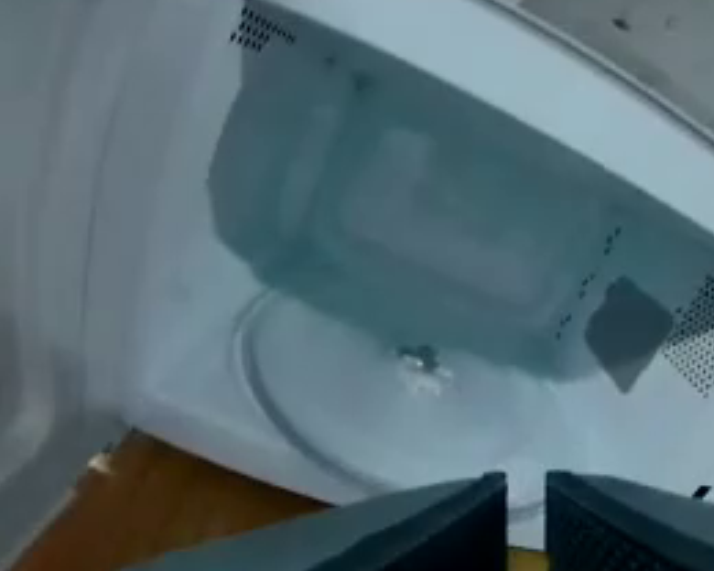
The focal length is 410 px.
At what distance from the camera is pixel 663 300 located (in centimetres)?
23.2

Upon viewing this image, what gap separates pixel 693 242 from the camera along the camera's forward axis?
8.54 inches

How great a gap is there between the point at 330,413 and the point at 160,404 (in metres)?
0.086

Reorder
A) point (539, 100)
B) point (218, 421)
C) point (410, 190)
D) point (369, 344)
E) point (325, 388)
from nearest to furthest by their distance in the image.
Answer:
point (539, 100) → point (218, 421) → point (325, 388) → point (369, 344) → point (410, 190)

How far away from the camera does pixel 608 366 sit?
0.272 metres

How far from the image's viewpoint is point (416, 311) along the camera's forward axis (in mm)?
380

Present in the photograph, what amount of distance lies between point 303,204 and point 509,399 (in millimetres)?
244

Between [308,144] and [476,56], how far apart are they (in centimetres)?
23.8

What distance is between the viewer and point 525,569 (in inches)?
7.83

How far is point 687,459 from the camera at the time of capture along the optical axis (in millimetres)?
169

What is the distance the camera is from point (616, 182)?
134 millimetres

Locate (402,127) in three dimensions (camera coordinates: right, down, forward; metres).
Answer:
(0.035, -0.141, 0.360)

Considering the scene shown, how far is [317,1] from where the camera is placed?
0.127m

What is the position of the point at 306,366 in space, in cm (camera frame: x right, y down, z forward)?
(-3.1, 4.8, 26.1)

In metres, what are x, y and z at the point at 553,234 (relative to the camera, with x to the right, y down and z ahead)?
(0.186, -0.050, 0.366)

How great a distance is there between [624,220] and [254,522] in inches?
14.32

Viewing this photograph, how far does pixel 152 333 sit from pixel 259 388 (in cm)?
6.1

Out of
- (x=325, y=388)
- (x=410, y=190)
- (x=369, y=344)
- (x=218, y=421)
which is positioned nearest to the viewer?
(x=218, y=421)

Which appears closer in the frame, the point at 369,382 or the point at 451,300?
the point at 369,382

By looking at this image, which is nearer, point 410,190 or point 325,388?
point 325,388

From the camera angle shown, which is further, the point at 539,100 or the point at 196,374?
the point at 196,374

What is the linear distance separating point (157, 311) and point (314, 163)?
8.37 inches

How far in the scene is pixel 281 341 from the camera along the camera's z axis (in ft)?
0.898
